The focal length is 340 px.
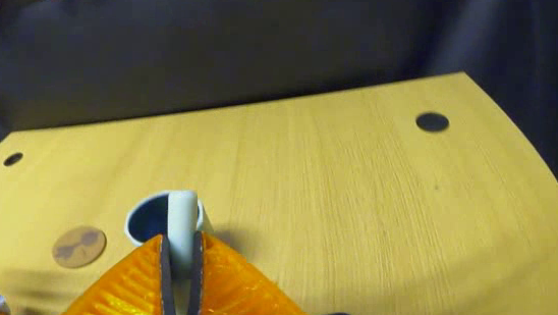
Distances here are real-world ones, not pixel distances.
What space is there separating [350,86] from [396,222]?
1.167 ft

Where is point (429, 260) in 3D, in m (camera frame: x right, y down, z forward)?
(0.157, 0.119, 0.289)

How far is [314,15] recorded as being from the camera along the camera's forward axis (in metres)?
0.512

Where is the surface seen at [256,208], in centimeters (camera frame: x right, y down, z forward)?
(-2.5, 7.0, 39.4)

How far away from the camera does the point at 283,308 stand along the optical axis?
0.316 feet

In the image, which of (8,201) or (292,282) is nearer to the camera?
(292,282)

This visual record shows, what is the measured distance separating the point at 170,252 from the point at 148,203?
0.181 metres

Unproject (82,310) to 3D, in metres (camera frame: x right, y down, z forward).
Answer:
(-0.054, 0.058, 0.079)

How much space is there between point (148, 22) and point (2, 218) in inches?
19.07

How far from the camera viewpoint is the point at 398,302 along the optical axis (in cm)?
26.1

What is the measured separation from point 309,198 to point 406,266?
154mm

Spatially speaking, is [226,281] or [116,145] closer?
[226,281]

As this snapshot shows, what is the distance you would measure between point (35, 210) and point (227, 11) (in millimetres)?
508

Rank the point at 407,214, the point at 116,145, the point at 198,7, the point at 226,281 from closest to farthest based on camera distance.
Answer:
1. the point at 226,281
2. the point at 407,214
3. the point at 198,7
4. the point at 116,145

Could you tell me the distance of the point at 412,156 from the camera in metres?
0.410

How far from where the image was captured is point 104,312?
81 mm

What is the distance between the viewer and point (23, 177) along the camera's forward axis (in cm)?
50.4

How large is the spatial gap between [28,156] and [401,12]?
2.762 ft

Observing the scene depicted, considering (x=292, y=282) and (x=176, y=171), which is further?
(x=176, y=171)

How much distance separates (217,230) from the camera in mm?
374

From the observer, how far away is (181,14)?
0.495m

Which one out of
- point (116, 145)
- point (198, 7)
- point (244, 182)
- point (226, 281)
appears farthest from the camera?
point (116, 145)

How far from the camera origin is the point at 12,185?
491 millimetres
